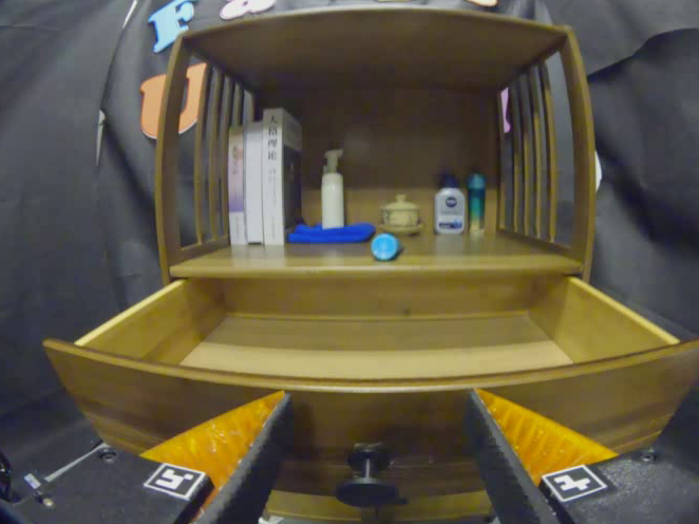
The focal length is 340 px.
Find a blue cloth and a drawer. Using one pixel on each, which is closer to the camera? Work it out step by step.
Blue cloth: at (352, 234), depth: about 59.9 cm
Drawer: at (375, 344), depth: about 42.9 cm
Depths: 42.9 < 59.9
Closer to the camera: drawer
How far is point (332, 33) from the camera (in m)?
0.391
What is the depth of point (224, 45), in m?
0.379
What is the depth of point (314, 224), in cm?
73.2
